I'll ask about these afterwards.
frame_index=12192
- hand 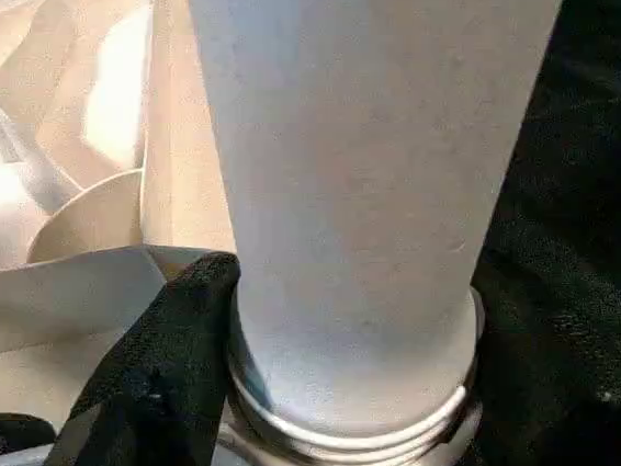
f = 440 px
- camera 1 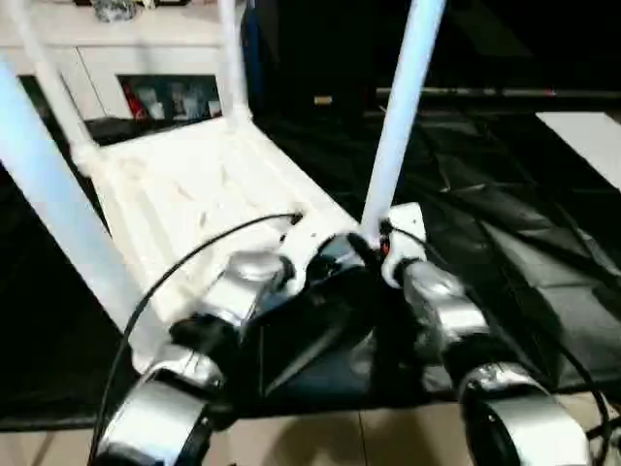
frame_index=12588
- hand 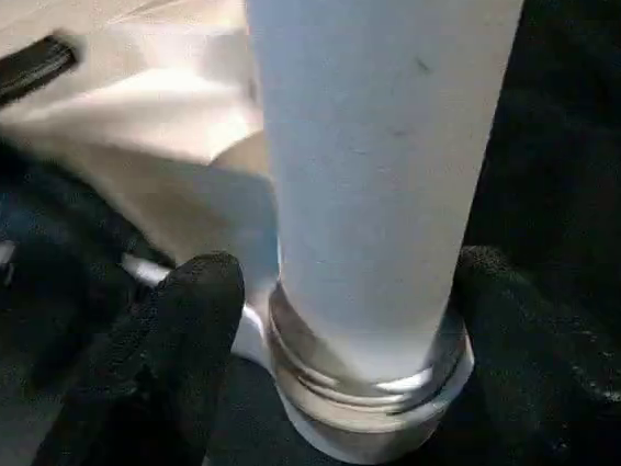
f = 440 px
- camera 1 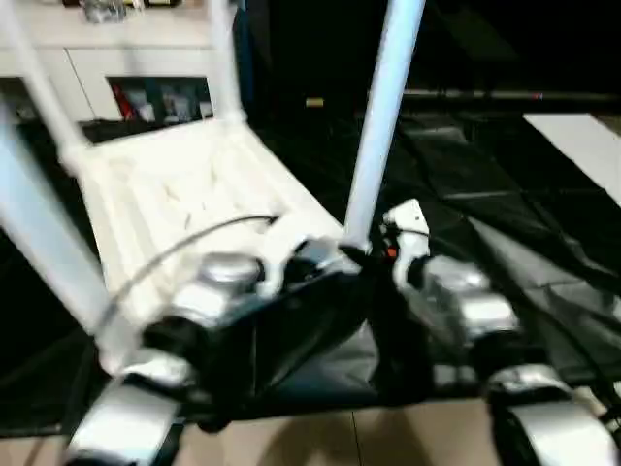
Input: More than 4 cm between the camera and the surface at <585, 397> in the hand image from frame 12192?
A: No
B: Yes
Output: B: Yes
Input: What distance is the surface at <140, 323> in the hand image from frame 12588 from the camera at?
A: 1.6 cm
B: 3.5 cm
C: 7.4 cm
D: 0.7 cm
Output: C: 7.4 cm
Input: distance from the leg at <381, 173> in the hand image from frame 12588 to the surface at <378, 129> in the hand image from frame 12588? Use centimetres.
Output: 0.7 cm
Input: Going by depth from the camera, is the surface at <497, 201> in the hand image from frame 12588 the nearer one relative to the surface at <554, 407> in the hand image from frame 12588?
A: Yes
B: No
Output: B: No
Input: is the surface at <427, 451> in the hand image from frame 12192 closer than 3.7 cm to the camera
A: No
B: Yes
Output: A: No
